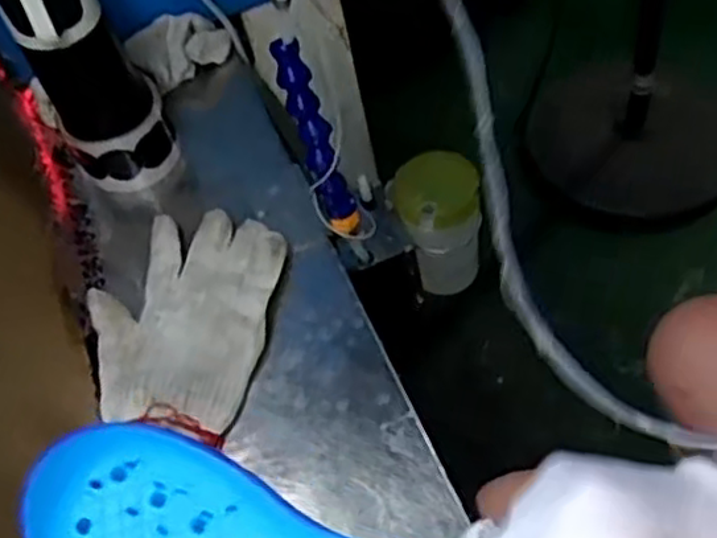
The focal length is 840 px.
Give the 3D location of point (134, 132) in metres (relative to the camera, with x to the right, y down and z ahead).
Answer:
(-0.178, -0.108, 0.701)

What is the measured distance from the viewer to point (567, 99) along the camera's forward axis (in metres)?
1.453

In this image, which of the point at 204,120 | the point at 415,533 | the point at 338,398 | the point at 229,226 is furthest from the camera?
the point at 204,120

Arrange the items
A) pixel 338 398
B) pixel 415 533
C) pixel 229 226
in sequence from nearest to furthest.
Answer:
1. pixel 415 533
2. pixel 338 398
3. pixel 229 226

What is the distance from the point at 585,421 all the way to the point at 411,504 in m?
0.828

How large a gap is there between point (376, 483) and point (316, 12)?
0.501 metres

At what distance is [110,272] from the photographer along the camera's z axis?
0.675 metres

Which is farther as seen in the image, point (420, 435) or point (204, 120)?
point (204, 120)

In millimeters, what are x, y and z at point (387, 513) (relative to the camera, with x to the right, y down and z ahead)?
(19, 156, 531)

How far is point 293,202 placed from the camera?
2.312 feet

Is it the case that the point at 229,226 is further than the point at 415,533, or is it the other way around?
the point at 229,226

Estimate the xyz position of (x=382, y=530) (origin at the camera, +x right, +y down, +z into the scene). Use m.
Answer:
(0.015, 0.166, 0.526)

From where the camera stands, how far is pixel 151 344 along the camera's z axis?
0.629 meters

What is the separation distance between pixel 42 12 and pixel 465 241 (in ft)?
1.252

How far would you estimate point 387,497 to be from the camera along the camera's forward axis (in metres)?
0.537

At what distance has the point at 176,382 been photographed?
601 mm

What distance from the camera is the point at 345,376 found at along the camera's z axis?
0.602m

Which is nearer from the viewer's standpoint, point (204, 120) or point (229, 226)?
point (229, 226)

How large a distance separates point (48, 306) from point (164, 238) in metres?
0.105

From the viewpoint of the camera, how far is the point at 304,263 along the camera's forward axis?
2.169 feet

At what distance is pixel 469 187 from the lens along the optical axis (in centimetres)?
71.5

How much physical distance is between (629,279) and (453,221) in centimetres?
76.0

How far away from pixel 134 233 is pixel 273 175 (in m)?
0.133
